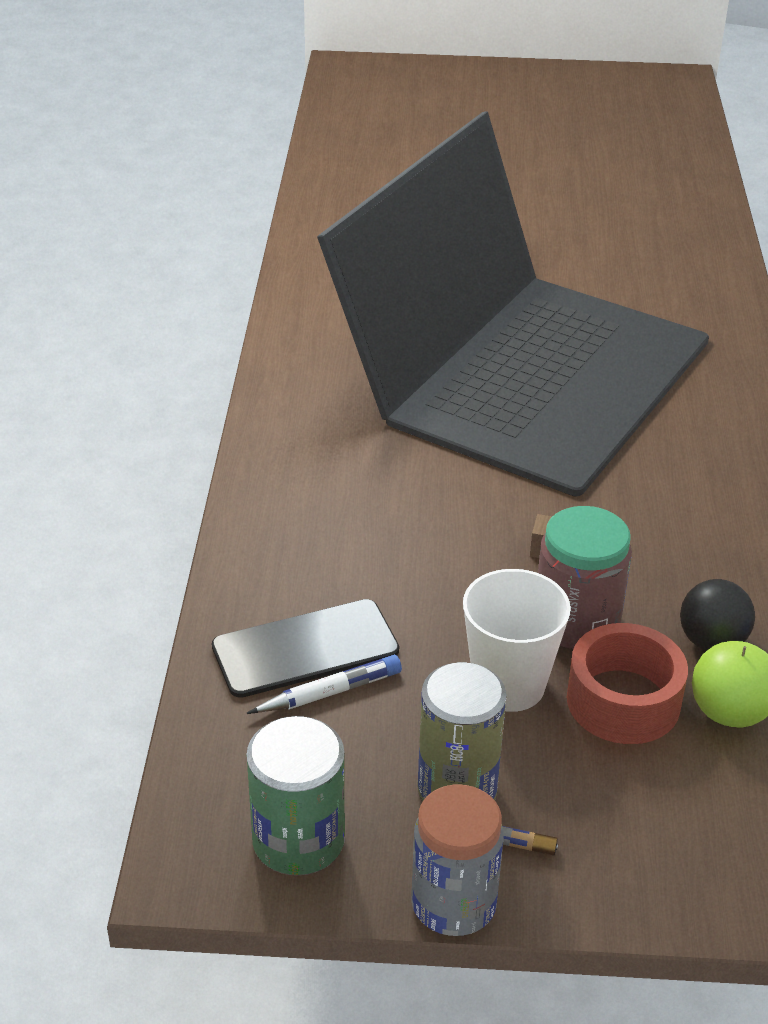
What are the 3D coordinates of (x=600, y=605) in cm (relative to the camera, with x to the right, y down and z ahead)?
(19.3, 8.3, 134.3)

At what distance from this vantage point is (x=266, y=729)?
1157 mm

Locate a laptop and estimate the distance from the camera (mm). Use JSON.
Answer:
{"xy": [491, 325], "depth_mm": 1780}

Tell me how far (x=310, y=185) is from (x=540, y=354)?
1.677 ft

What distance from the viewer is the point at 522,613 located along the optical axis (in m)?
1.34

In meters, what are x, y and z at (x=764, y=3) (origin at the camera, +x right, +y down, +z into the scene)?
(1.076, -1.438, 4.267)

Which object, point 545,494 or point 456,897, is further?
point 545,494

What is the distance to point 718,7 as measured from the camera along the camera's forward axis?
2.34 m

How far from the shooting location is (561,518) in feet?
4.43

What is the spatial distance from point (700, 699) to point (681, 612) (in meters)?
0.10

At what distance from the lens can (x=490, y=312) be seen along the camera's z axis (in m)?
1.79

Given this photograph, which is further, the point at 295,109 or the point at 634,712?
the point at 295,109

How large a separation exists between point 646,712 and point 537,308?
26.69 inches

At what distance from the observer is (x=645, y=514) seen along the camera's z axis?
153.4cm

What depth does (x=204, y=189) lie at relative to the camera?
11.548ft

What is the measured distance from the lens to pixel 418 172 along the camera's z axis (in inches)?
65.64

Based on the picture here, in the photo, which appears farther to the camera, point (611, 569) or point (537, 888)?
point (611, 569)

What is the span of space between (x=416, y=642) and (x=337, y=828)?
25.8 cm
